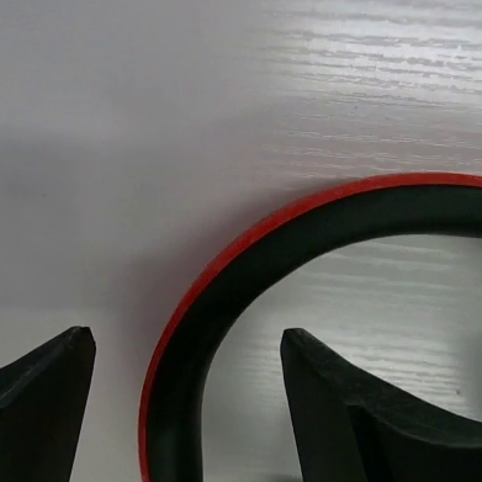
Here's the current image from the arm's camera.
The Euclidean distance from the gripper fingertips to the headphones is 83 millimetres.
